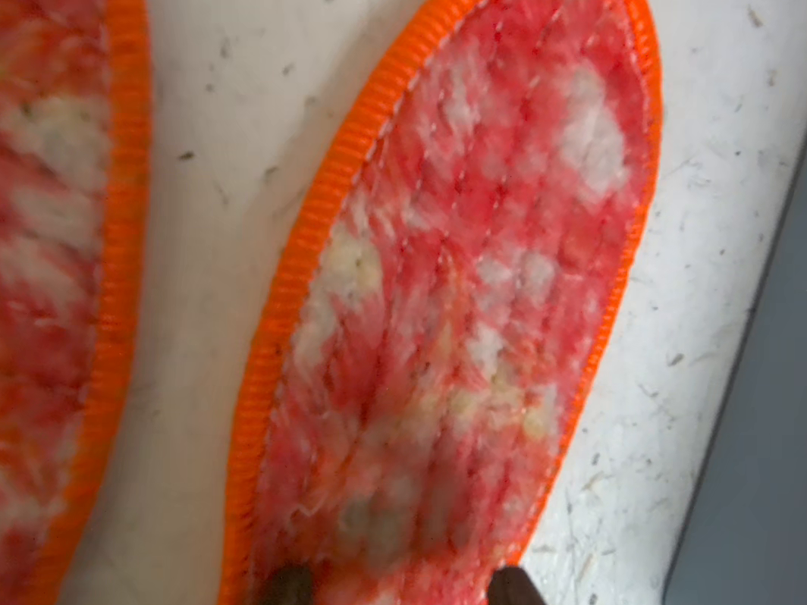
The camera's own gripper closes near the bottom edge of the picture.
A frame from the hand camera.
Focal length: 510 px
**What's the gripper-frame vertical offset between the gripper's line and the red-speckled insole seen at column 463, row 286 (inches)? Tell me briefly.**
Around 2 in up, I think.

**Camera-to-red-speckled insole seen at column 463, row 286 range (inches)? Tell me briefly.**
Approximately 4 in.

**For alignment with the red-speckled insole seen at column 463, row 286, is a left correction of the hand required? Yes or no?**
no

